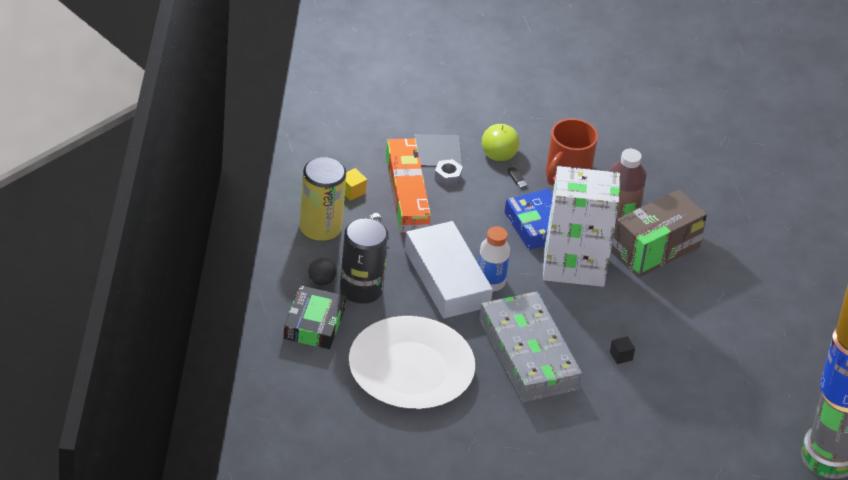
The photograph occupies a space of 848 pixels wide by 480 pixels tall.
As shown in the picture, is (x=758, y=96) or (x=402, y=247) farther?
(x=758, y=96)

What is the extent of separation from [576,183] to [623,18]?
646 millimetres

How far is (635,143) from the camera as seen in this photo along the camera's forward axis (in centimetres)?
478.4

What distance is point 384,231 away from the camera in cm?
441.6

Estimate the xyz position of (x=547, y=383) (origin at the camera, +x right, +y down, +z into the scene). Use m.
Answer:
(0.181, 0.210, 4.346)

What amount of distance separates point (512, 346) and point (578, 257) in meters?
0.20

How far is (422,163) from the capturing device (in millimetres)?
4705

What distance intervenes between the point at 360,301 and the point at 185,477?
1.04 metres

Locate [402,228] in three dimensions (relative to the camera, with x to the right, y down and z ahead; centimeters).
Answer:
(-3.3, -1.8, 458.4)

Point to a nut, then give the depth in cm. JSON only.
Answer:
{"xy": [446, 169], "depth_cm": 469.4}

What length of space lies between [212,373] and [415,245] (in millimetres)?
1153

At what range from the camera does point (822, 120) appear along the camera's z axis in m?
4.86

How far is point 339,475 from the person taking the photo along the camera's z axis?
13.868 ft

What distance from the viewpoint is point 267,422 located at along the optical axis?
14.069 ft

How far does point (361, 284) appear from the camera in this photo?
4.44 meters

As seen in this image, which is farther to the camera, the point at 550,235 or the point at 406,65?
the point at 406,65

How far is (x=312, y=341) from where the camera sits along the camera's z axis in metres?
4.40
